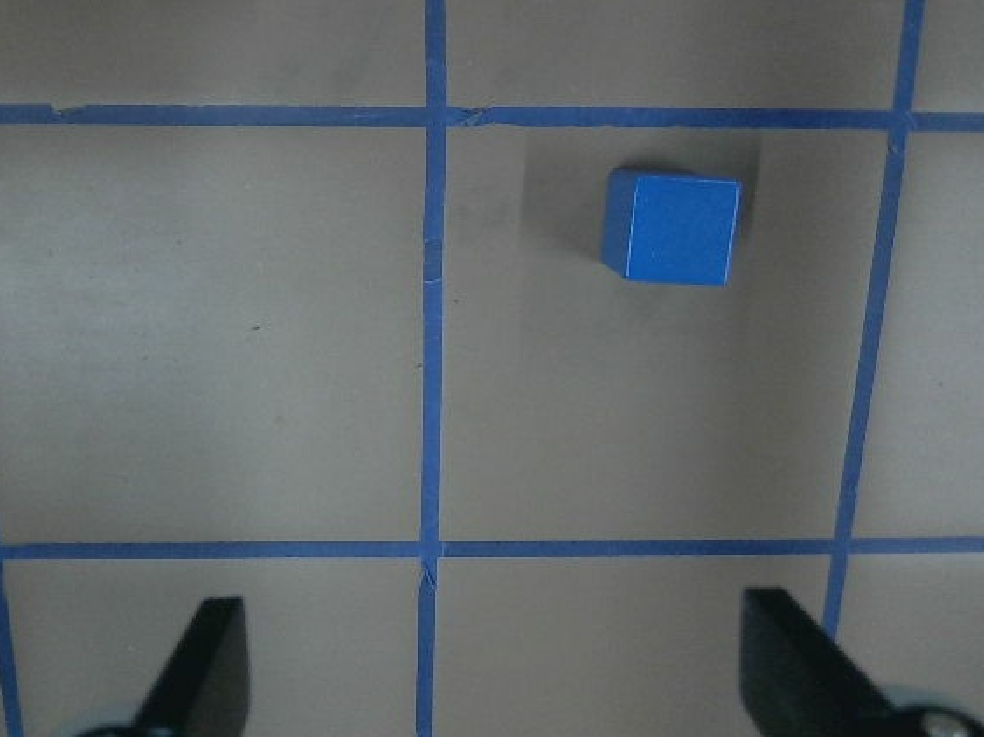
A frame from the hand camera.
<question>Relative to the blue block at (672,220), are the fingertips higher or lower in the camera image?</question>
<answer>Lower</answer>
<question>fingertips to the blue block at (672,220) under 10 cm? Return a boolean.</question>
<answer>False</answer>
